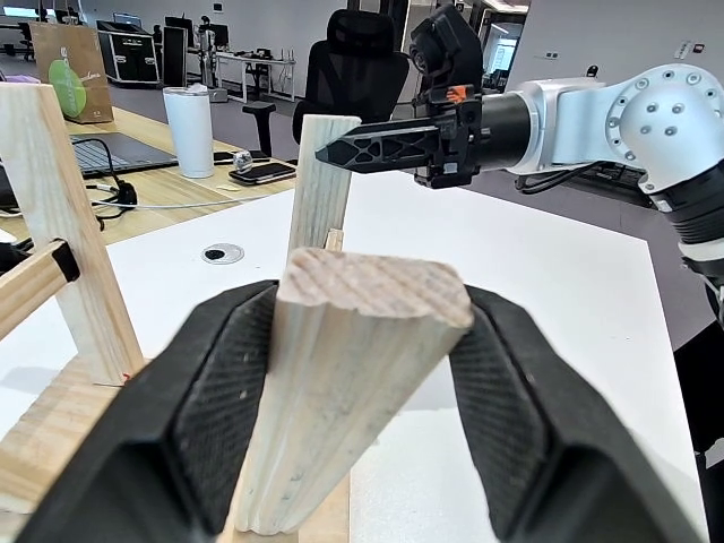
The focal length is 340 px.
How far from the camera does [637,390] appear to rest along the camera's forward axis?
36.9 centimetres

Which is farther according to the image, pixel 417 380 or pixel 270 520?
pixel 270 520

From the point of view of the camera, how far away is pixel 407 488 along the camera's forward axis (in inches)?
10.11

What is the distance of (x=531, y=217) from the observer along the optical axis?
79.5 cm

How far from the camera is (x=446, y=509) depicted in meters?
0.25

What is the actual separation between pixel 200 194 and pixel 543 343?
29.45 inches

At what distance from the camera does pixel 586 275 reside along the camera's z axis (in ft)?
1.92

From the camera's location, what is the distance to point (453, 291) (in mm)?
78

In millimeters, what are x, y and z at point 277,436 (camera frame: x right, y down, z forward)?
(-26, 49, 109)

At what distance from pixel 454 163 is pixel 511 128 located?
0.158ft

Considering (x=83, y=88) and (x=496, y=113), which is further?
(x=83, y=88)

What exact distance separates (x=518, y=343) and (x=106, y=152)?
38.32 inches

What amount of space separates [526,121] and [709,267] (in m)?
0.16

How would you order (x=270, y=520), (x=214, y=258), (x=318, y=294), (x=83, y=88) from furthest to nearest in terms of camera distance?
(x=83, y=88) > (x=214, y=258) > (x=270, y=520) > (x=318, y=294)

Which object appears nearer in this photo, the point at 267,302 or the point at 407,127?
the point at 267,302

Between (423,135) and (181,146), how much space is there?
2.240 feet

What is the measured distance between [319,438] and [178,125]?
781 millimetres

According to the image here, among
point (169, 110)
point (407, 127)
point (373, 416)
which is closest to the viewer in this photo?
point (373, 416)

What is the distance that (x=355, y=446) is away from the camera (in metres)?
0.12

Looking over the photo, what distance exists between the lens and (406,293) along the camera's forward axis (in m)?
0.08

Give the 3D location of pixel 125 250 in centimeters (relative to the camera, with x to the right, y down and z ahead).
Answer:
(-32.3, -4.0, 47.7)

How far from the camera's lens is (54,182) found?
0.18 m

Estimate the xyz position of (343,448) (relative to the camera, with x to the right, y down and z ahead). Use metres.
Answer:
(-0.005, 0.057, 0.116)
